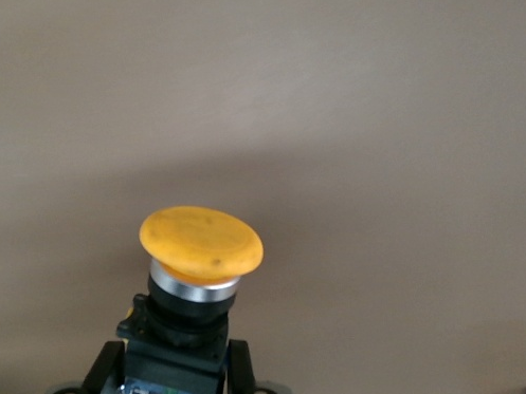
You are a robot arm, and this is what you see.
**Can you tell how far the orange-yellow button at <205, 244> is from the camera?
A) 13.5cm B) 6.8cm**
A

**How broad is the orange-yellow button at <205, 244>?
A) 4.3cm B) 6.3cm**
A

